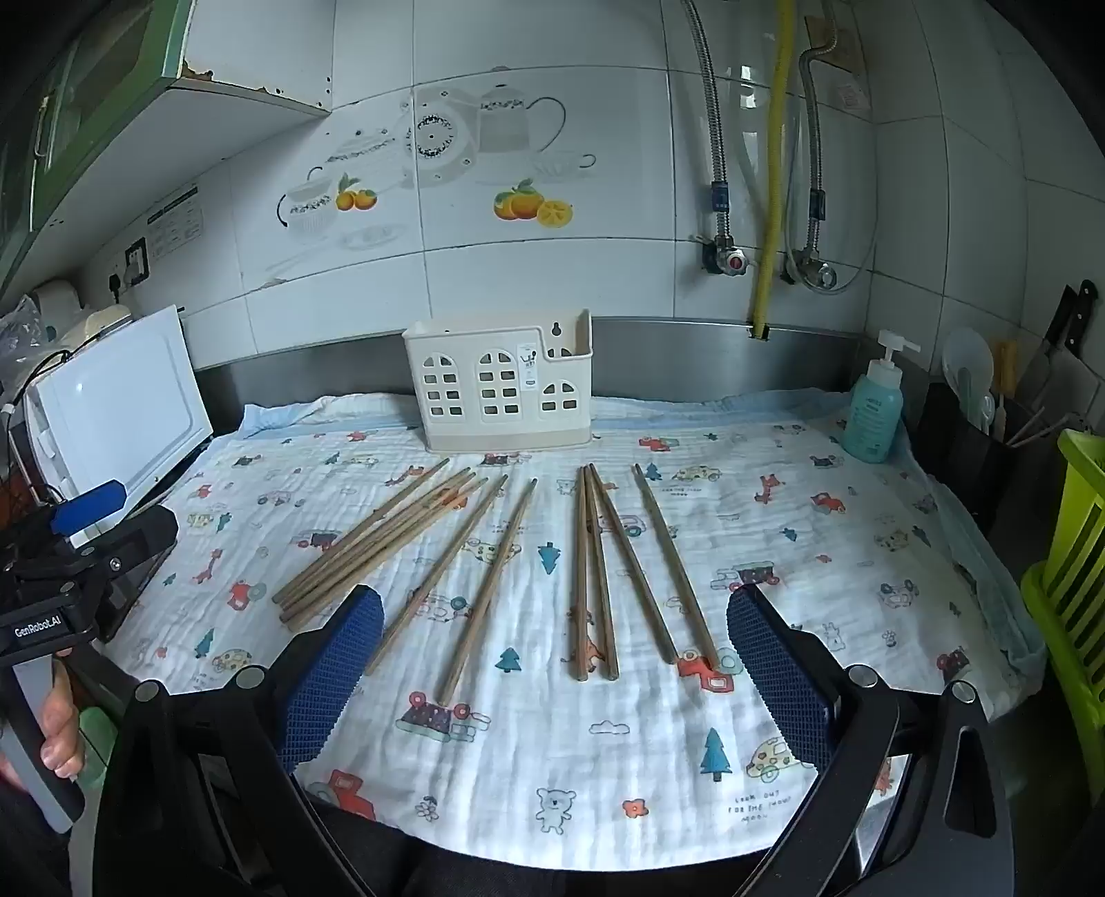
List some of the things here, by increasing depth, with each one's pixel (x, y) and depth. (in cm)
wooden chopstick: [665, 644]; 25.3 cm
wooden chopstick: [688, 597]; 28.3 cm
wooden chopstick: [481, 605]; 28.8 cm
wooden chopstick: [324, 573]; 31.8 cm
wooden chopstick: [337, 571]; 31.8 cm
wooden chopstick: [383, 553]; 33.6 cm
teal pump bottle: [876, 408]; 38.9 cm
white plastic basket: [503, 383]; 43.0 cm

